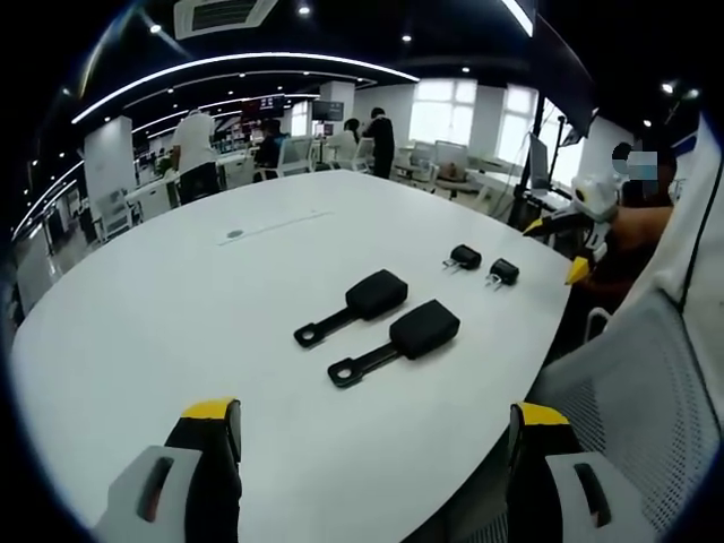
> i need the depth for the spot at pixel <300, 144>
2.107 m
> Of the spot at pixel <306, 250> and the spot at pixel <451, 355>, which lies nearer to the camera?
the spot at pixel <451, 355>
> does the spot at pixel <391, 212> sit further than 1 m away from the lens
no
